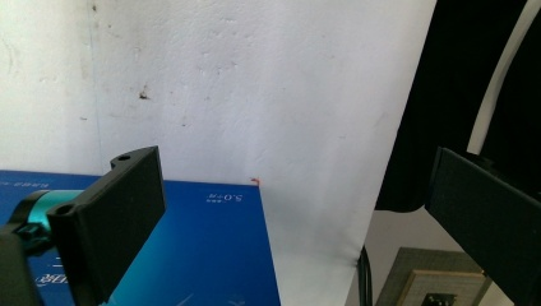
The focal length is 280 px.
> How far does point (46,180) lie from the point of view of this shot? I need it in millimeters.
244 mm
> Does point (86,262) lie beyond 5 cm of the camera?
yes
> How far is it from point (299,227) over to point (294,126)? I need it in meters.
0.120 m
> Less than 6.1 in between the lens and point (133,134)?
no
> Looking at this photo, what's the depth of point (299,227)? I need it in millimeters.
317 mm
